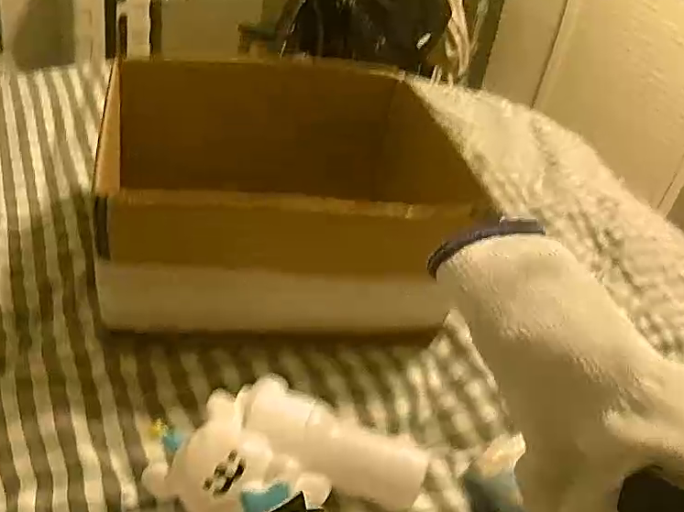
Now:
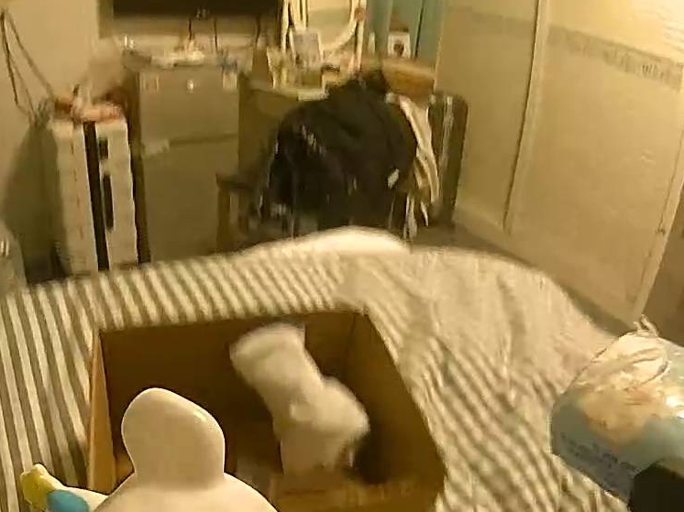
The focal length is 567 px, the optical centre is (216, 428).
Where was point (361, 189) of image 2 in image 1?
[389, 46]
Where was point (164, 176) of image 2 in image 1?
[183, 26]
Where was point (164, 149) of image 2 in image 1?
out of view
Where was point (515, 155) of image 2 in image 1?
[548, 54]
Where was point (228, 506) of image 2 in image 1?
moved
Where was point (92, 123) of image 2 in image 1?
out of view
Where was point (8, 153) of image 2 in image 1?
out of view
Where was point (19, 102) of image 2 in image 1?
out of view
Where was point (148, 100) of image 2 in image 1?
out of view
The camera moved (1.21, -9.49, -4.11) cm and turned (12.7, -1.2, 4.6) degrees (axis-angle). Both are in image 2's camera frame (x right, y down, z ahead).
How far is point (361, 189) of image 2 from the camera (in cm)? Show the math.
Same point in image 1: (389, 46)
Lens distortion: too large to triangulate
Estimated depth ≈ 137.1 cm
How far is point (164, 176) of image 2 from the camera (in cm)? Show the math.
Same point in image 1: (183, 26)
Lens distortion: too large to triangulate
Estimated depth ≈ 193.5 cm
